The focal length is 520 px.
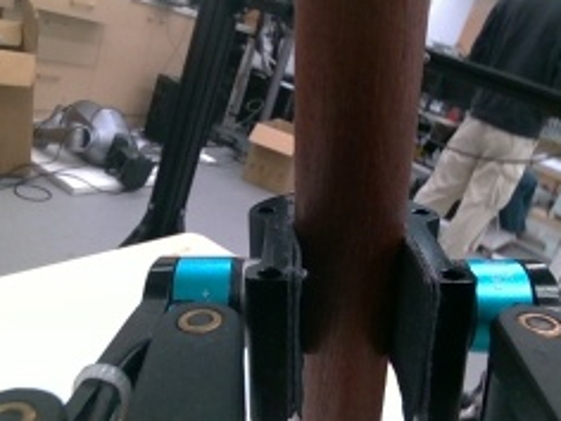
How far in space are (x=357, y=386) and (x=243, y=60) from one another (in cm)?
399.3

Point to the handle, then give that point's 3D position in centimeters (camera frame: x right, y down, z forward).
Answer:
(357, 146), at (1.2, -1.0, 8.3)

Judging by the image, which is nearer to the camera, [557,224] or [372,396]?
[372,396]

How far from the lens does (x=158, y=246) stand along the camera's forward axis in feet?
2.28

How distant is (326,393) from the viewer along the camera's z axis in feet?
0.33

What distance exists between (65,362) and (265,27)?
357.6 cm

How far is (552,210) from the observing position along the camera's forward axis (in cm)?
467.8

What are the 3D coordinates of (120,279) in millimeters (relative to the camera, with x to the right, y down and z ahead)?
(-181, 78, 587)

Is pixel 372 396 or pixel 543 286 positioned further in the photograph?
pixel 372 396

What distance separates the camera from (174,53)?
339.3 centimetres

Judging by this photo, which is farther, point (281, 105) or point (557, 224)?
point (557, 224)

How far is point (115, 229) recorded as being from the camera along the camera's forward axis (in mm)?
2057

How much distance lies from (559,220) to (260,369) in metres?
5.23

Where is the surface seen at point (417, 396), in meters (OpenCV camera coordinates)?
(0.022, 0.030, 0.083)

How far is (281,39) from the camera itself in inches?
143.81

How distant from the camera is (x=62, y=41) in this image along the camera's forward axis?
270.4cm

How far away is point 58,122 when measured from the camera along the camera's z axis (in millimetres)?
2510
